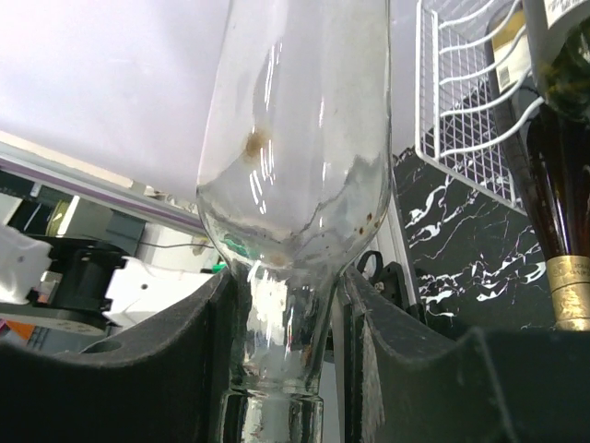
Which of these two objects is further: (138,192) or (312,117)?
(138,192)

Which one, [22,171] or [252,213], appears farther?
[22,171]

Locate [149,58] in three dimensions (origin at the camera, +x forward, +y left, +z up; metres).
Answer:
(0.550, 0.197, 0.221)

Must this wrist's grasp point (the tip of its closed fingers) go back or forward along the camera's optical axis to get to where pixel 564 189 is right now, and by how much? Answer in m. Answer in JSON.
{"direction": "forward", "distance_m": 0.152}

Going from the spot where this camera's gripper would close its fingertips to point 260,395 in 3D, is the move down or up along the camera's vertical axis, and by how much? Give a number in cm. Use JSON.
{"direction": "down", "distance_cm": 2.9}

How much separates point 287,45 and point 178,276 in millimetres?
350

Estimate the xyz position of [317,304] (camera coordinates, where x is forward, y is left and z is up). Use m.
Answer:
(0.119, -0.007, -0.025)

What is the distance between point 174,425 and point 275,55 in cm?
9.9

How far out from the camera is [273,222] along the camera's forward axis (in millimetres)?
112

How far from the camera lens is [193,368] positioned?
8.2cm

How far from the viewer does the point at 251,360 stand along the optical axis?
0.374 feet

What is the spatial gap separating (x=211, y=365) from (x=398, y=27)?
524 mm

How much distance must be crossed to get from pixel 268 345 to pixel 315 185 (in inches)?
1.86

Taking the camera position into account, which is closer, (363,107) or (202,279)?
(363,107)

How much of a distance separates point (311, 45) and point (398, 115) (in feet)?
1.73

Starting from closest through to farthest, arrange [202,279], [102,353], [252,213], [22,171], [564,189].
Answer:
[102,353] → [252,213] → [564,189] → [202,279] → [22,171]

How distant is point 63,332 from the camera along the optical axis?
0.46 metres

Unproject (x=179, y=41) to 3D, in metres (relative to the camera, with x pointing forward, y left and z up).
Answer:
(0.532, 0.152, 0.236)

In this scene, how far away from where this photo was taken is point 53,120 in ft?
2.07

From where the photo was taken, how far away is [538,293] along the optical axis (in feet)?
1.12

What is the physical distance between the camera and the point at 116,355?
64 mm

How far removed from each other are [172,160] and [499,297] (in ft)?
1.76

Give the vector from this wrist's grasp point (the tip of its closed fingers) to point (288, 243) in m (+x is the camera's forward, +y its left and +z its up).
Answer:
(-0.035, 0.000, 0.013)

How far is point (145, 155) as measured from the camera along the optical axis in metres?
0.68

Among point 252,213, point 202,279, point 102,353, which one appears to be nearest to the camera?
point 102,353

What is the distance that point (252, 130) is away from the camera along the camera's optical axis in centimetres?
11.4

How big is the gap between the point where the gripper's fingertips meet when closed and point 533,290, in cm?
29.6
